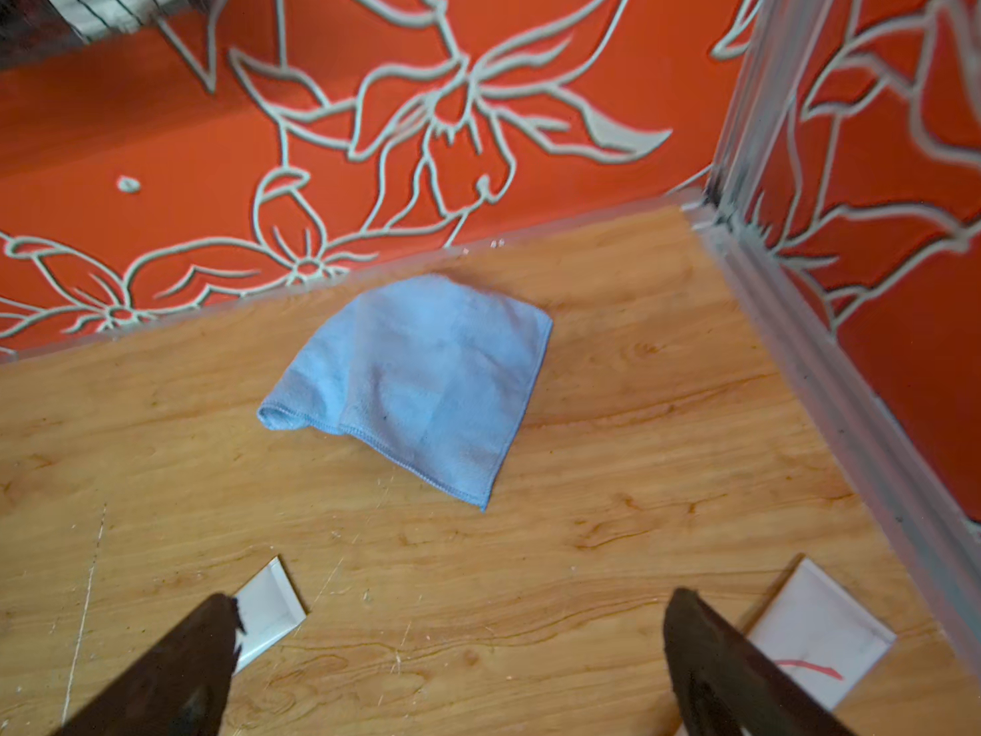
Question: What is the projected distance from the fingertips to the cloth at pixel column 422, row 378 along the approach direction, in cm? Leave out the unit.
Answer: 26.0

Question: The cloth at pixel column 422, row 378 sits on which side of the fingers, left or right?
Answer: left

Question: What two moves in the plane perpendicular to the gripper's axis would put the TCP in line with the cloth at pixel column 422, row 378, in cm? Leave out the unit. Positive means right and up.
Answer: [-2.8, -8.8]

